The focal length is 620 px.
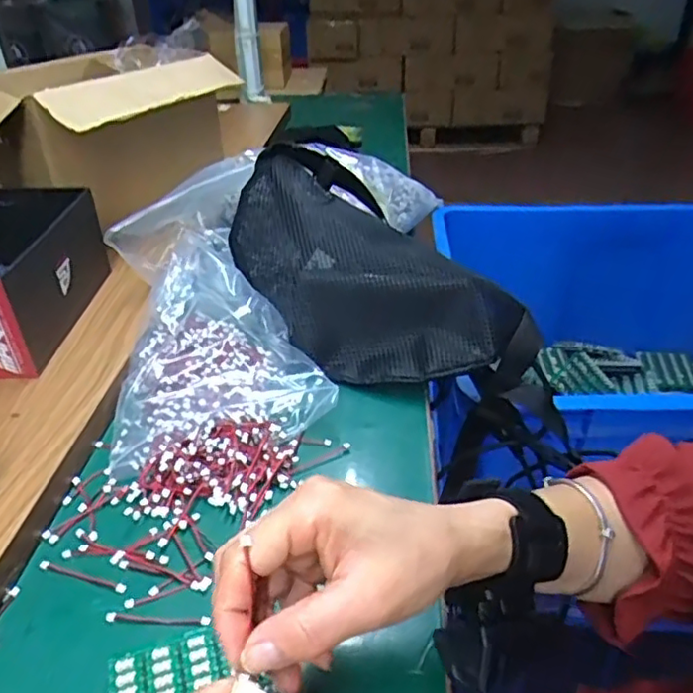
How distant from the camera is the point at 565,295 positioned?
1111 mm

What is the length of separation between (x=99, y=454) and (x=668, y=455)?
374 mm

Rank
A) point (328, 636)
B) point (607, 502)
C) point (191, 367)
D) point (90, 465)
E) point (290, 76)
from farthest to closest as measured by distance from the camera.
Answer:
point (290, 76) > point (191, 367) > point (90, 465) > point (607, 502) > point (328, 636)

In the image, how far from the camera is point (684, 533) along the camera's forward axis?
334 millimetres

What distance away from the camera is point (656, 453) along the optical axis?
0.36m

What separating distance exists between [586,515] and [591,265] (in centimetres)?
78.9

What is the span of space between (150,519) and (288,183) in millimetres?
319

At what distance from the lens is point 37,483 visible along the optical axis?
0.40 meters

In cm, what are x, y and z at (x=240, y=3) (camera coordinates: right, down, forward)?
(-20.5, -65.9, 119.9)

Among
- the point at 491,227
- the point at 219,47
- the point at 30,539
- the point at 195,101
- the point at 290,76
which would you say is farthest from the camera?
the point at 290,76

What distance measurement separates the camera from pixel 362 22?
2.33 m

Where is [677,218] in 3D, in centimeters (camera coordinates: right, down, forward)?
(47.4, -18.3, 89.2)

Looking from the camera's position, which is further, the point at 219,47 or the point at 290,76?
the point at 290,76

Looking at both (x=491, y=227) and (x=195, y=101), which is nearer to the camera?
(x=195, y=101)

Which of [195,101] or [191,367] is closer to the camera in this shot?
[191,367]

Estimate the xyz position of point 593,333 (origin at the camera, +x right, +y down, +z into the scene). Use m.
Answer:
(0.463, -0.025, 1.169)

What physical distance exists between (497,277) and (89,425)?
2.667ft

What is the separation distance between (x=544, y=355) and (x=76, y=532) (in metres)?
0.80

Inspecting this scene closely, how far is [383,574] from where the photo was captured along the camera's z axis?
25.5 cm

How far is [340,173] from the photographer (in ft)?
1.90

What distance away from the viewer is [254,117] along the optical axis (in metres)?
1.18

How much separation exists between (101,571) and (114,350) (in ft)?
0.67

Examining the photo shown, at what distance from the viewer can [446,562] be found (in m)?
0.27
